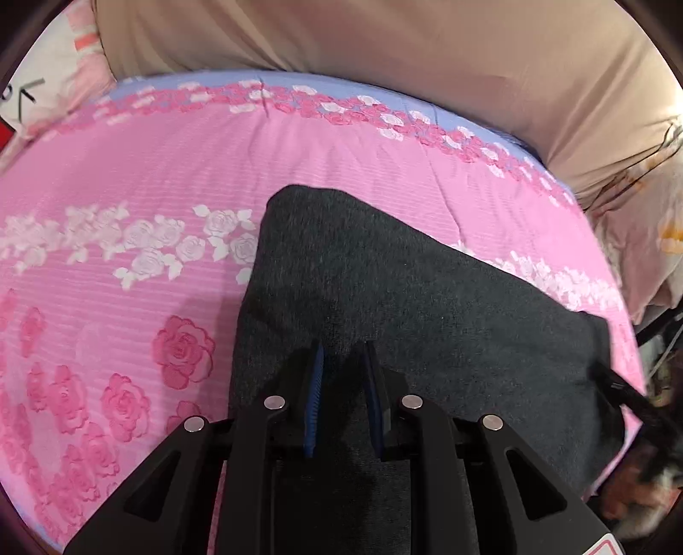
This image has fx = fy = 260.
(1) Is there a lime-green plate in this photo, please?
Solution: No, there is no lime-green plate in view.
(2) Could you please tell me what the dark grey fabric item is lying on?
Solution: It is lying on a pink, rose-patterned cloth.
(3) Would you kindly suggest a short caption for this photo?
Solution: Gripper above dark fabric on floral bedding
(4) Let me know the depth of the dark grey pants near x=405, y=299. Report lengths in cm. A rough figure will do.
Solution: ~15 centimetres
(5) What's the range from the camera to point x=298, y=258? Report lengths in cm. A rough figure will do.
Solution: ~15 centimetres
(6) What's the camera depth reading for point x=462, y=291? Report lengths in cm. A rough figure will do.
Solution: ~17 centimetres
